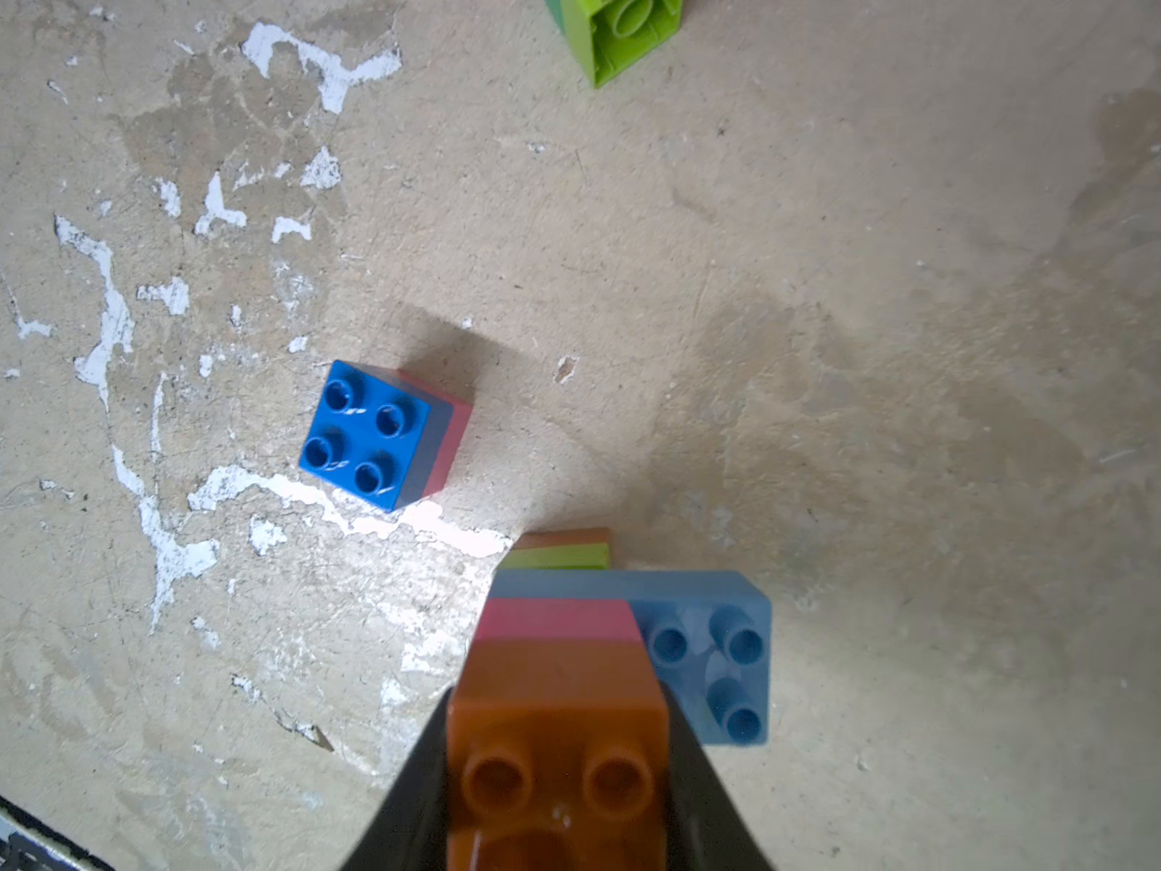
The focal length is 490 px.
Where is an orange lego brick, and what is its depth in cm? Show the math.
Location: (559, 709)
Edges: (447, 754), (667, 754)
Span in the image = 667 − 447 = 220 px
True span ≈ 3.1 cm
Depth = focal length × true span ÷ span in the image = 490 × 3.1 ÷ 220 = 6.9 cm
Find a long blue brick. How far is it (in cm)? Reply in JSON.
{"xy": [704, 615], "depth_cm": 10.8}
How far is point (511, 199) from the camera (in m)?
0.167
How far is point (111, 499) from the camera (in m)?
0.197
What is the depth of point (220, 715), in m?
0.194
